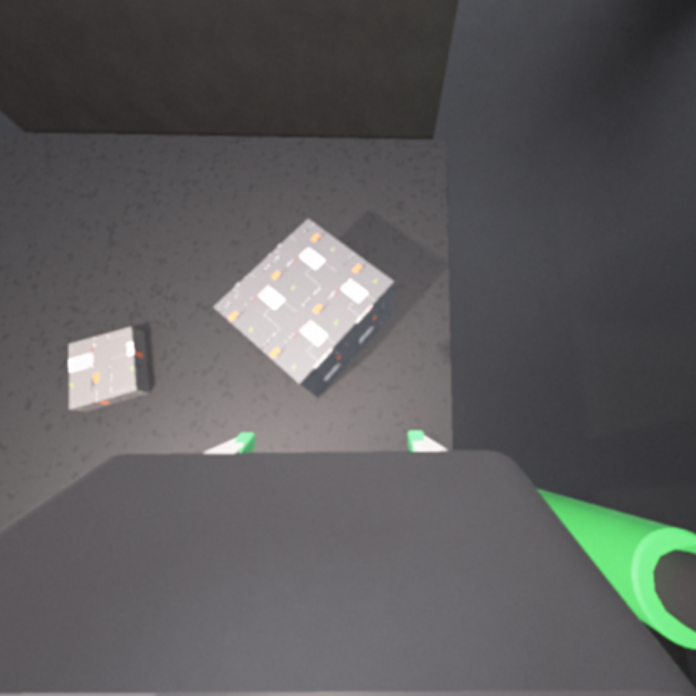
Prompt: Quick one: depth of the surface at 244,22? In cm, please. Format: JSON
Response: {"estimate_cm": 51}

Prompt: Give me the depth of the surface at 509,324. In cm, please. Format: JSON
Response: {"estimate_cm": 111}

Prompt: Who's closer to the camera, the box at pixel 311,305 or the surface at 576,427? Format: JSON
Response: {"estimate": "box at pixel 311,305"}

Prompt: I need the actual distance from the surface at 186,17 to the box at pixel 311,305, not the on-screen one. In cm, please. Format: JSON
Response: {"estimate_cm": 59}

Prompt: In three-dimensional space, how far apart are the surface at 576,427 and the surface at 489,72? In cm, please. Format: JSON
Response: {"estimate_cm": 175}

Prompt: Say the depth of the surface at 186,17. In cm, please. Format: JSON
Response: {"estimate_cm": 52}

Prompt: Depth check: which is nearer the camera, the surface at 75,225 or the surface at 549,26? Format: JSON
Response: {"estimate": "surface at 75,225"}

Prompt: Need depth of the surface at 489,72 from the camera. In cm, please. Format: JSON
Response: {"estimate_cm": 152}

